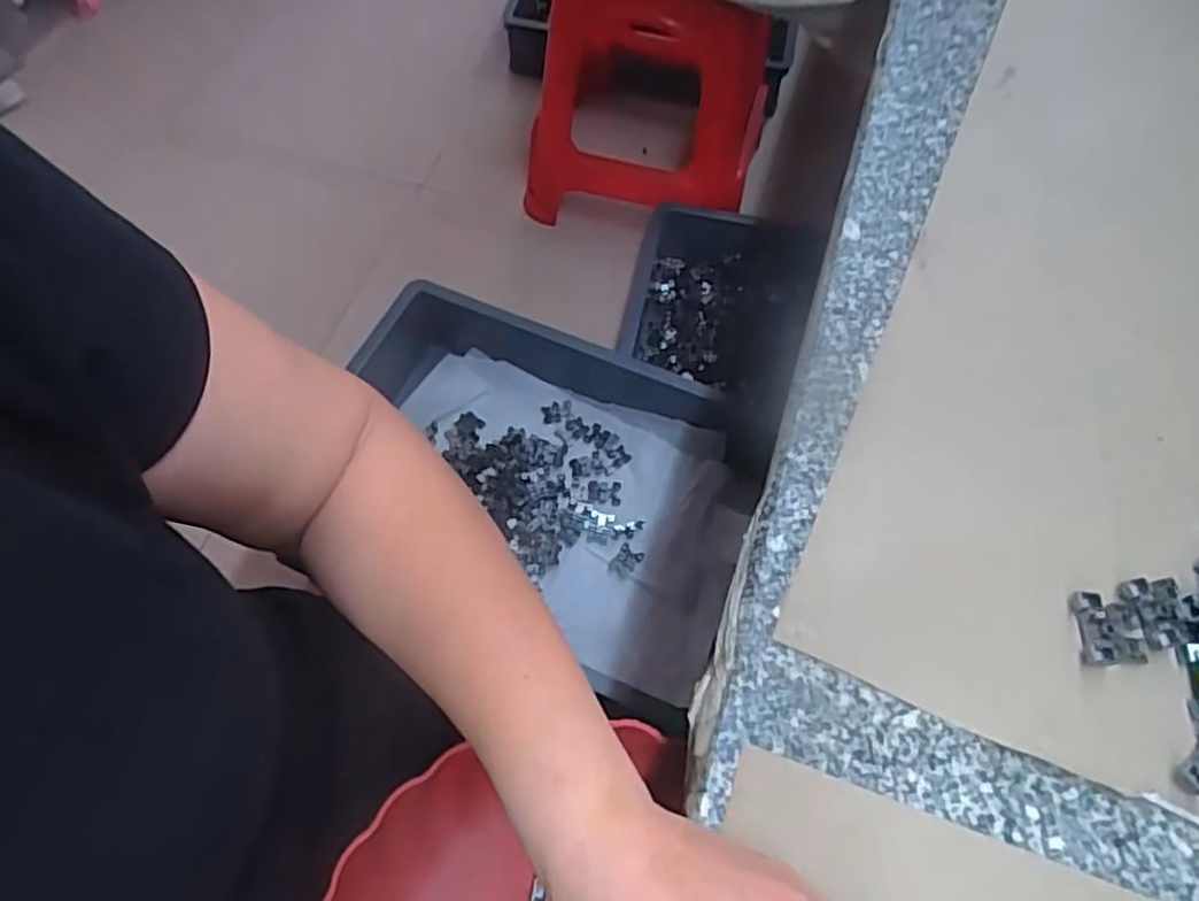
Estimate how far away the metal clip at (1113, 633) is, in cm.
34.3
